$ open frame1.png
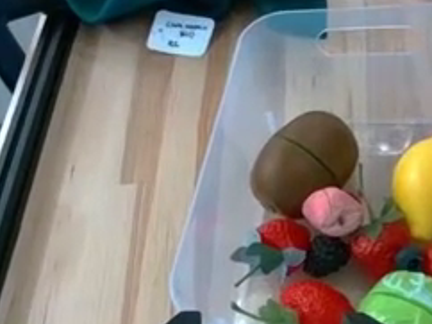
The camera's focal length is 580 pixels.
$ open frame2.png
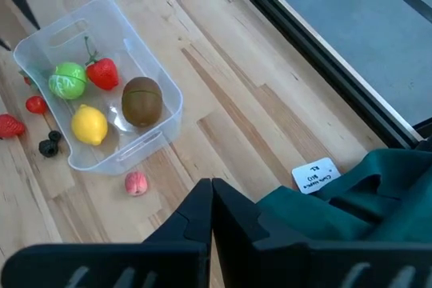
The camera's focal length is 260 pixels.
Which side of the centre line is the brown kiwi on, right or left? Left
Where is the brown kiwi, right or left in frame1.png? Right
